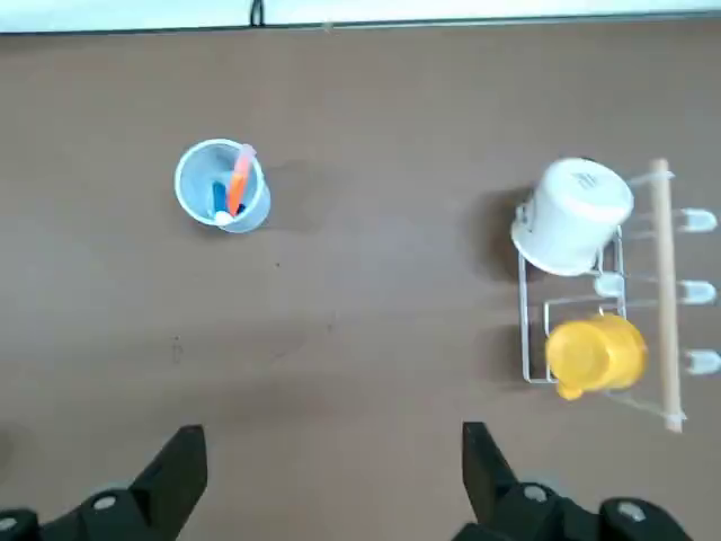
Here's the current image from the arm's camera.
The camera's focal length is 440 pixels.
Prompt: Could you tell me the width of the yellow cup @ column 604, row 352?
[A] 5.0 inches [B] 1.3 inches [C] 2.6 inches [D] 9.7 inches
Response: [C]

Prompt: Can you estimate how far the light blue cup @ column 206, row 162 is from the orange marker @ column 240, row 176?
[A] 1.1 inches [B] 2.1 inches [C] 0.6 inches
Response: [B]

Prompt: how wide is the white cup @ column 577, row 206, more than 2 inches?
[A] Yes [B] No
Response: [A]

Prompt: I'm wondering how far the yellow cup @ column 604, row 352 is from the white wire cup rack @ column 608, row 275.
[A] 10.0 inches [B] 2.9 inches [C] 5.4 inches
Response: [B]

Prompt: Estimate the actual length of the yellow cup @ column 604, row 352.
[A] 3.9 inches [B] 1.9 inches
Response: [A]

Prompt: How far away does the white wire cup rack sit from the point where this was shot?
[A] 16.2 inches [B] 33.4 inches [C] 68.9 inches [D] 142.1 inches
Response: [A]

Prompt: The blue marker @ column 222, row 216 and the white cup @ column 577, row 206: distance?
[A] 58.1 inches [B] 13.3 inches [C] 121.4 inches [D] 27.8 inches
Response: [B]

